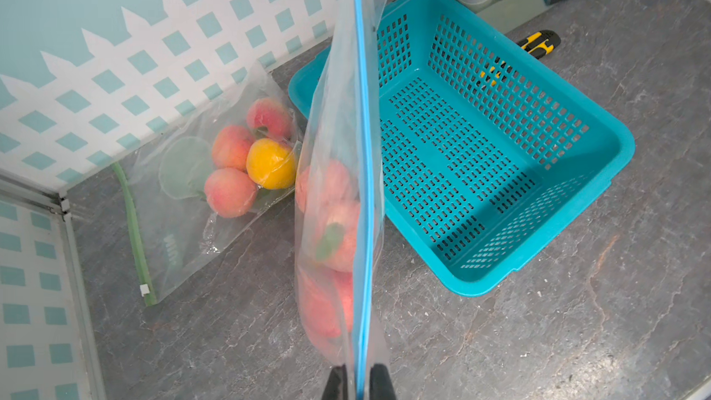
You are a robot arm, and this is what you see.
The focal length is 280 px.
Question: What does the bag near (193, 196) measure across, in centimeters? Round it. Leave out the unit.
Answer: 32

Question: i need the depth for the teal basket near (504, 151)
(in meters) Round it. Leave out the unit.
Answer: 0.43

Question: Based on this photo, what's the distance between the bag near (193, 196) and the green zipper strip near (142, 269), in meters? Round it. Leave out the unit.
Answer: 0.13

